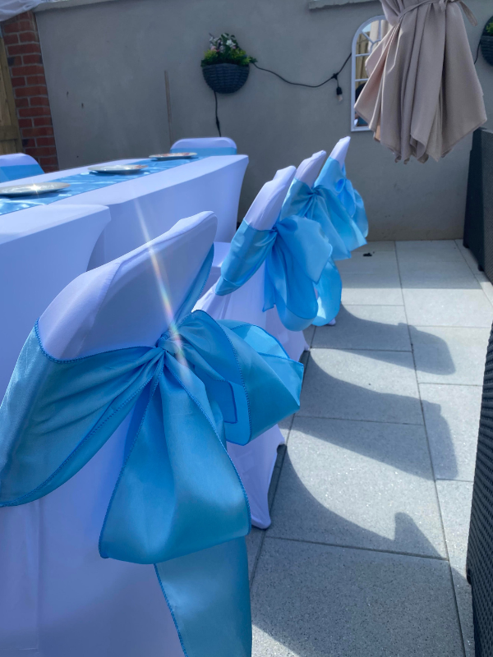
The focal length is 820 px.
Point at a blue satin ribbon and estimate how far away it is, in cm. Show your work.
Position in the image: (330, 272)
Edge pixels: (301, 181), (335, 316)
Size in pixels = √((335 - 301)² + (316 - 181)²) = 139 px
Real size ≈ 57.2 cm
Depth = focal length · real size / size in pixels = 820 · 57.2 / 139 = 337.4 cm
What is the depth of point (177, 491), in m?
1.898
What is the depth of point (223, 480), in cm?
194.7
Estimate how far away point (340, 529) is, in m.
2.832
